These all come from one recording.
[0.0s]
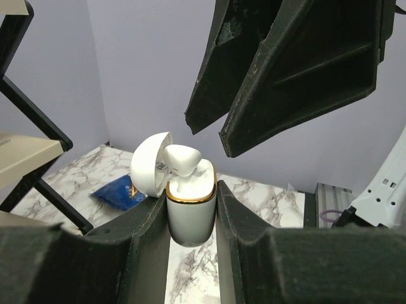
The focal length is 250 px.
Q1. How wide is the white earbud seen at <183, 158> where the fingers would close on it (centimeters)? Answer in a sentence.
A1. The width across the white earbud seen at <183, 158> works out to 1.7 cm.

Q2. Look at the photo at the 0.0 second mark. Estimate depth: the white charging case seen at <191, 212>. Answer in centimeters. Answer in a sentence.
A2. The distance between the lens and the white charging case seen at <191, 212> is 10.2 cm.

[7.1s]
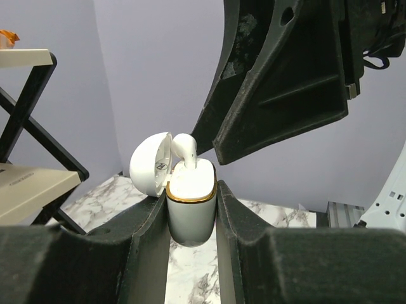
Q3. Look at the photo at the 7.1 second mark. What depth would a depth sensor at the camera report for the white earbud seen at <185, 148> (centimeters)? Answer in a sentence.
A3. The range from the camera to the white earbud seen at <185, 148> is 13.6 cm.

